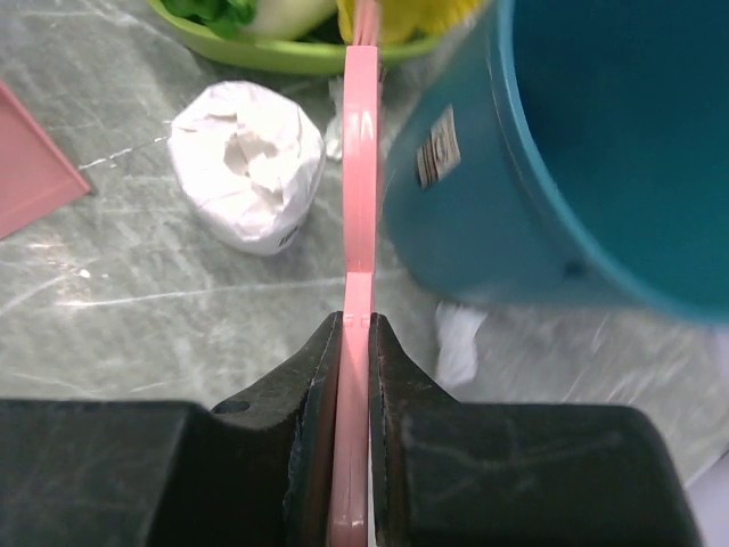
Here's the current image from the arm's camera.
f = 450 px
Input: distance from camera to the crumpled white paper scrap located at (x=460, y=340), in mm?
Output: The crumpled white paper scrap located at (x=460, y=340) sits about 447 millimetres away.
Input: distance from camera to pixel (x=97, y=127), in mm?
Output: Pixel (x=97, y=127) sits about 389 millimetres away.
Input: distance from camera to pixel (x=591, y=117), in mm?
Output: Pixel (x=591, y=117) sits about 385 millimetres away.
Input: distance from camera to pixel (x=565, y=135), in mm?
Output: Pixel (x=565, y=135) sits about 413 millimetres away.
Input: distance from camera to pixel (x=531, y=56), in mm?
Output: Pixel (x=531, y=56) sits about 352 millimetres away.
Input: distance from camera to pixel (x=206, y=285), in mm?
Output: Pixel (x=206, y=285) sits about 401 millimetres away.
